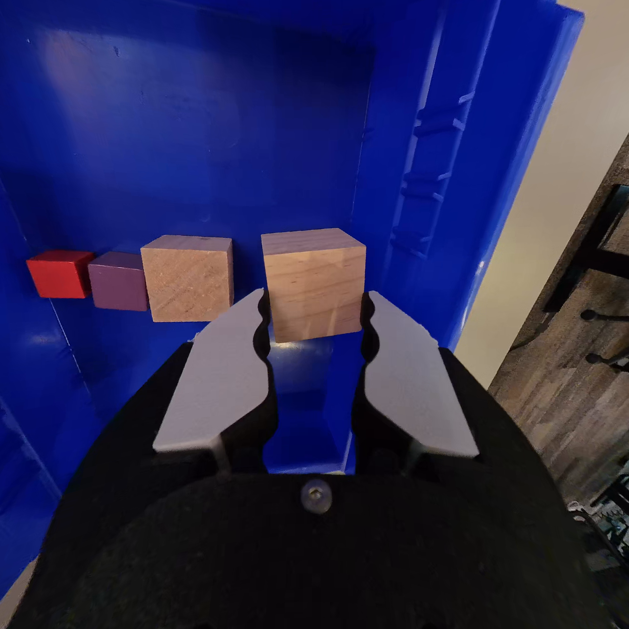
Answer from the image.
Farther one, point (337, 396) or the red cube at (59, 274)?
=> point (337, 396)
Which of point (496, 352) or the blue bin at (476, 204) is the shorter distance from the camera?
=> blue bin at (476, 204)
camera to the purple cube at (117, 284) distance pls
Use metres.
=> 0.138
Estimate the true distance between the blue bin at (476, 204) and the largest wooden cube at (313, 289). Use metres.
=> 0.075
Which is nearer to the camera, would you say: point (111, 158) or point (505, 472)?
=> point (505, 472)
Depth of the largest wooden cube at (313, 289) from the viewer (metres)?
=> 0.133
